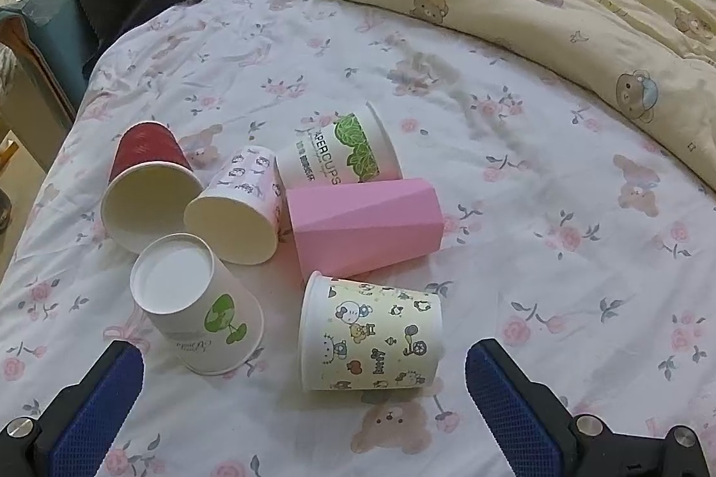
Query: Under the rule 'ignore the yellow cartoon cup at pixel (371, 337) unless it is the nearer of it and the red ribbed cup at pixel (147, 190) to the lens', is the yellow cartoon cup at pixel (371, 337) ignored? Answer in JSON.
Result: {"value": "no"}
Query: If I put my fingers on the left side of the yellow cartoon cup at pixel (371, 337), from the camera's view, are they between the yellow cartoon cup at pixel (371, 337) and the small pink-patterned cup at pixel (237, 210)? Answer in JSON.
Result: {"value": "yes"}
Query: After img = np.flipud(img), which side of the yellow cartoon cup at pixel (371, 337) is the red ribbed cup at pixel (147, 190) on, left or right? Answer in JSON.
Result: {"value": "left"}
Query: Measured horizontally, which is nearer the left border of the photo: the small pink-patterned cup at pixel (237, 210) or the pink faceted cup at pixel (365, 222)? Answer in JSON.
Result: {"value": "the small pink-patterned cup"}
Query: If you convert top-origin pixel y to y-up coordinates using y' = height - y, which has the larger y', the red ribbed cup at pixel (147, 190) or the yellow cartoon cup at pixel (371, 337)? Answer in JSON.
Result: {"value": "the red ribbed cup"}
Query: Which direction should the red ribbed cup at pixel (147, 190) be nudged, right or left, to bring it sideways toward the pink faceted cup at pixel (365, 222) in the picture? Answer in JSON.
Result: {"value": "right"}
